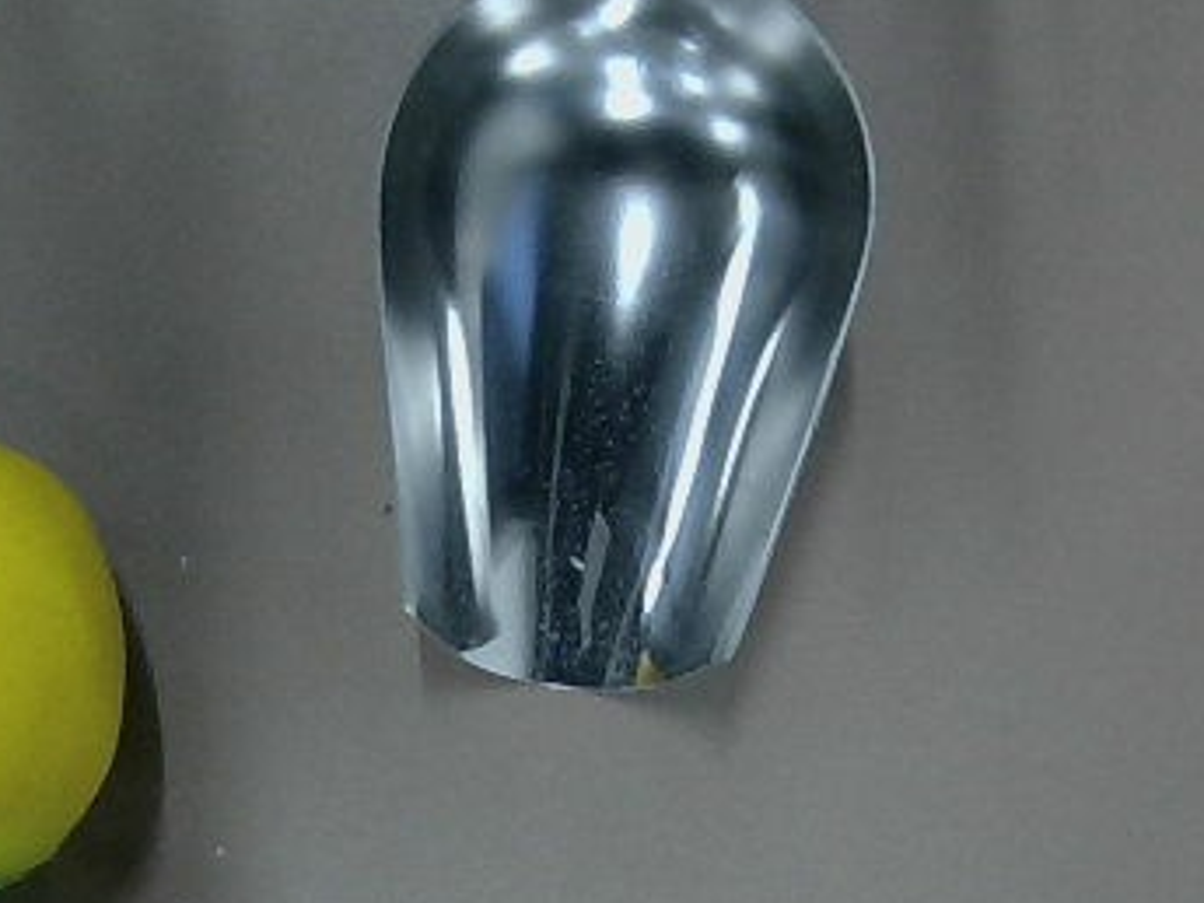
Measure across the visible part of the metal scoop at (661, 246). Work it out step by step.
Physical span ≈ 9.6 cm
Endpoints: (383, 246), (866, 246)
Span in the image = 866 - 383 = 483 px
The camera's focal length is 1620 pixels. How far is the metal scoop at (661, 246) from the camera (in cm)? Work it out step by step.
Depth = focal length · physical span / span in the image = 1620 · 9.6 / 483 = 32.2 cm
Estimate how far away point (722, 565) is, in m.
0.341
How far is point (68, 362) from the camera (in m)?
0.356
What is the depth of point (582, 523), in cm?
34.0
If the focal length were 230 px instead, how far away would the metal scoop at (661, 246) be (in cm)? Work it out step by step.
Depth = focal length · physical span / span in the image = 230 · 9.6 / 483 = 4.6 cm
